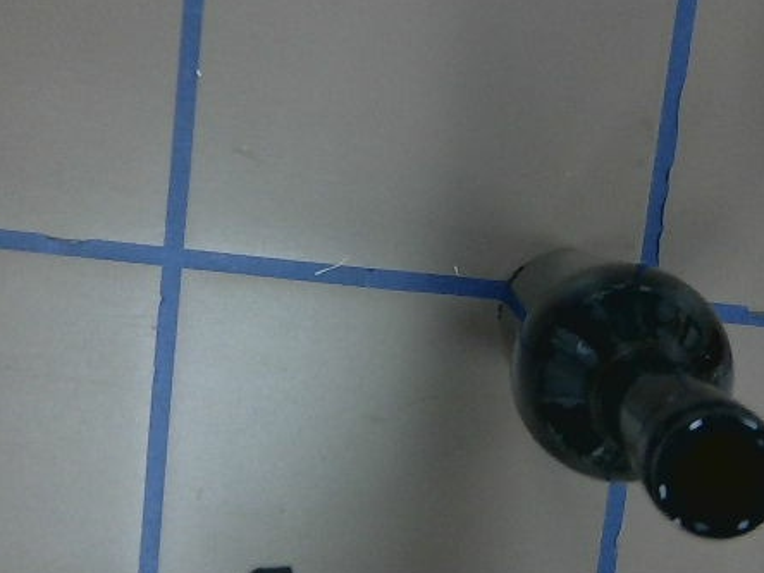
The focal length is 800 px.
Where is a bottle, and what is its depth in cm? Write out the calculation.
Pixel: (616, 346)
Opposite edges: (597, 477), (696, 292)
Apparent size = sqrt((696 - 597)^2 + (477 - 292)^2) = 210 px
Physical size ≈ 6.9 cm
Distance = focal length * physical size / apparent size = 800 * 6.9 / 210 = 26.3 cm
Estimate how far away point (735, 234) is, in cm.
41.0
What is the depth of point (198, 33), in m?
0.393
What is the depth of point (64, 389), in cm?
41.0
